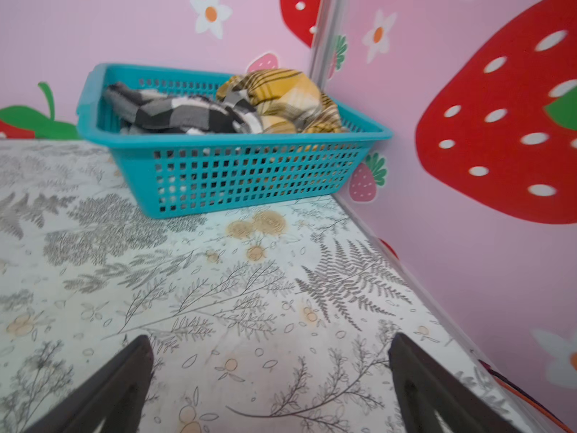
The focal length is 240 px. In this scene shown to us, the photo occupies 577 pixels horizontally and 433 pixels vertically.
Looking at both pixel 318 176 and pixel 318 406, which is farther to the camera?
pixel 318 176

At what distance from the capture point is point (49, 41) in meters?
0.311

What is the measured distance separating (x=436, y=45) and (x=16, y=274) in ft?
1.580

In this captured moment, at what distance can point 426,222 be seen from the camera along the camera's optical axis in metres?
0.322

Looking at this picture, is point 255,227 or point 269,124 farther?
point 269,124

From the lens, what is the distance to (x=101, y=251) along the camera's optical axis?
22.4 centimetres

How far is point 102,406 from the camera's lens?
66mm

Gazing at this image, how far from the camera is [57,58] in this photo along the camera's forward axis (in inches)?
12.75

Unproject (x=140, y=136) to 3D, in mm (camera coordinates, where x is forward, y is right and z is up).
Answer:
(185, -119, 60)

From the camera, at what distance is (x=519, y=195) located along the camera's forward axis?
9.40 inches

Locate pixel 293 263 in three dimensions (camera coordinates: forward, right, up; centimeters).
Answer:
(26.6, 0.5, -4.7)

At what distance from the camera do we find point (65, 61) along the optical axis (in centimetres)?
32.8

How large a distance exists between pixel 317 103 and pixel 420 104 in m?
0.136

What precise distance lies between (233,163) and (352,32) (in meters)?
0.332

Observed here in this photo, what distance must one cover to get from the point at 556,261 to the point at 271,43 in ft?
1.524

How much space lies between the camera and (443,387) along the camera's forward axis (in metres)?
0.071

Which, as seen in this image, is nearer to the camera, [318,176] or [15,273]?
[15,273]

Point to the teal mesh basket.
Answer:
(228, 172)
